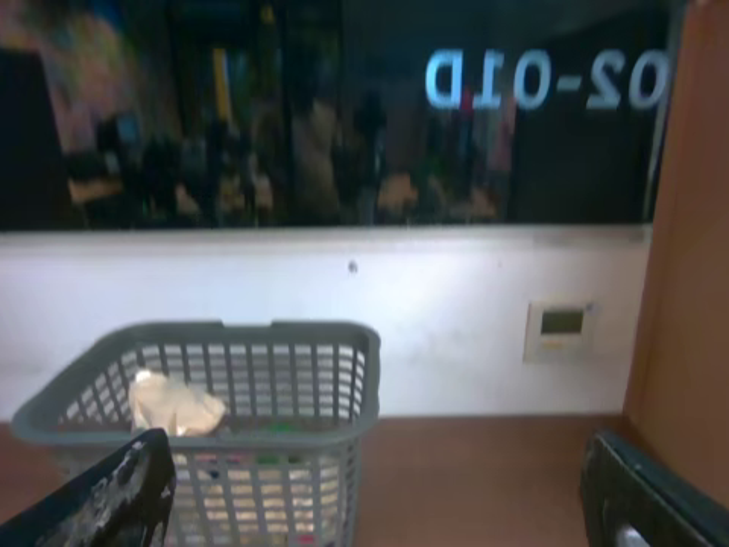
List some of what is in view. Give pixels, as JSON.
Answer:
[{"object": "dark window", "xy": [281, 122]}]

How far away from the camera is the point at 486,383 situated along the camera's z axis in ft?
3.254

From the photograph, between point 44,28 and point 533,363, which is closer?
point 44,28

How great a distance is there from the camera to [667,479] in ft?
0.227

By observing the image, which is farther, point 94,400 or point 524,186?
point 524,186

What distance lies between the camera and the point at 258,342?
32.12 inches

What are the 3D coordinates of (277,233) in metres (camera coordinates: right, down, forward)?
(-0.157, -0.073, 0.897)

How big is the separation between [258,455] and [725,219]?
2.307 ft

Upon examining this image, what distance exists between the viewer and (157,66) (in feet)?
2.676

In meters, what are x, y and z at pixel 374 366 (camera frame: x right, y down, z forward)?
(0.014, 0.129, 0.683)

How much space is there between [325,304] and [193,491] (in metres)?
0.422

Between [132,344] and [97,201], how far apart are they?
0.270m

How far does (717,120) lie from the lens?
27.03 inches

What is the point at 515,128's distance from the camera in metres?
0.840

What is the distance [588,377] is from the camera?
98.3 cm

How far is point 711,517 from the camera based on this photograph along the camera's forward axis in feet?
0.194

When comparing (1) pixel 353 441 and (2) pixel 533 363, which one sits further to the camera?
(2) pixel 533 363

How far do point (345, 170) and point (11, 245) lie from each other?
621 mm
